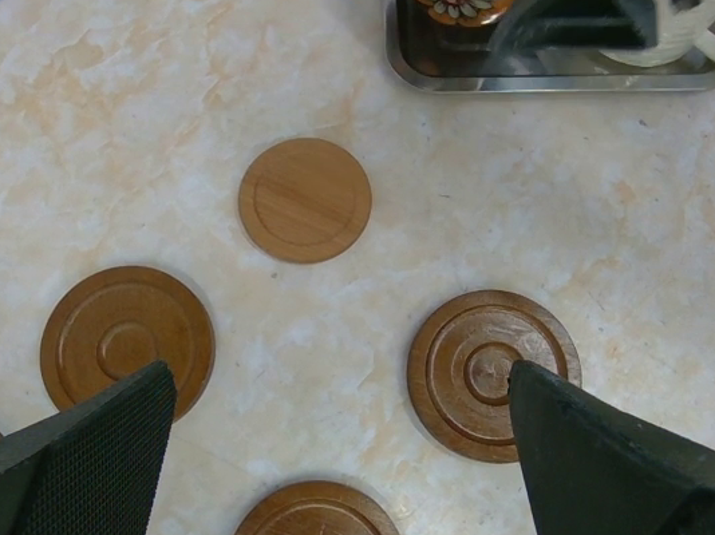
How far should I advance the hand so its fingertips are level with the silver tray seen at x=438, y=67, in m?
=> Roughly 0.318 m.
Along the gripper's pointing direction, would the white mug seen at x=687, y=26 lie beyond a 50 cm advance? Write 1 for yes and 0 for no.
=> 0
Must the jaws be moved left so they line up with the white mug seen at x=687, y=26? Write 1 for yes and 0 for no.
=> 0
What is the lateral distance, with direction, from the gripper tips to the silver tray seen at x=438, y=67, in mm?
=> That's 71 mm to the right.
